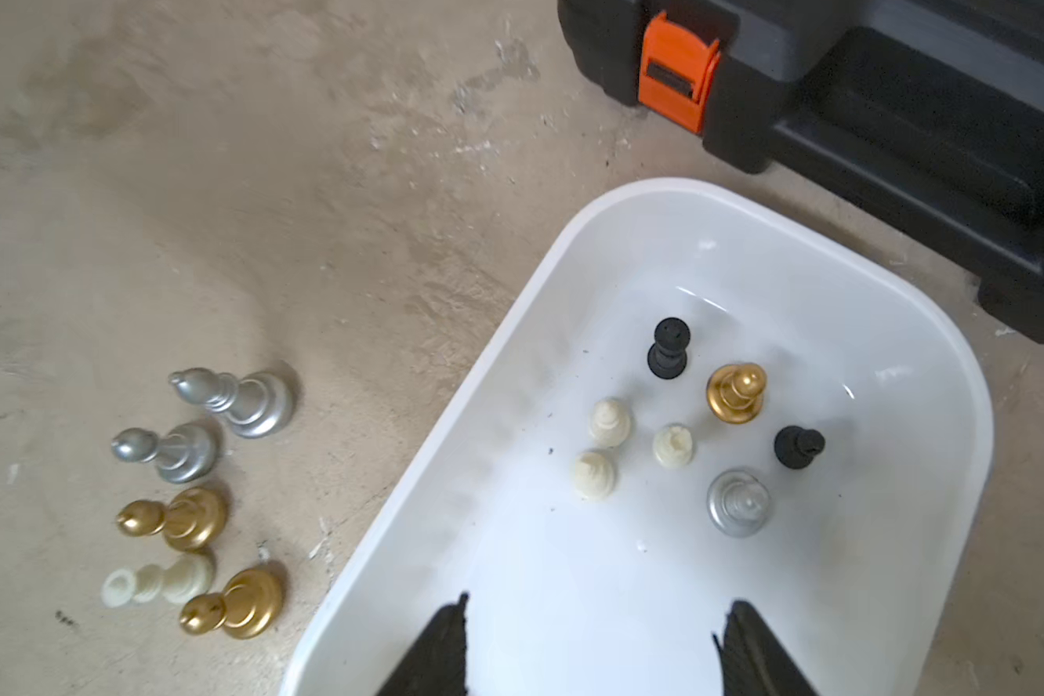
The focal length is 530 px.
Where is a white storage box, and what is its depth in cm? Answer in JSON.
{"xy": [411, 483], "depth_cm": 17.7}
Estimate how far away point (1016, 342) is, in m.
0.251
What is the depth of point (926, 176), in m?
0.225
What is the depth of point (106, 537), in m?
0.241
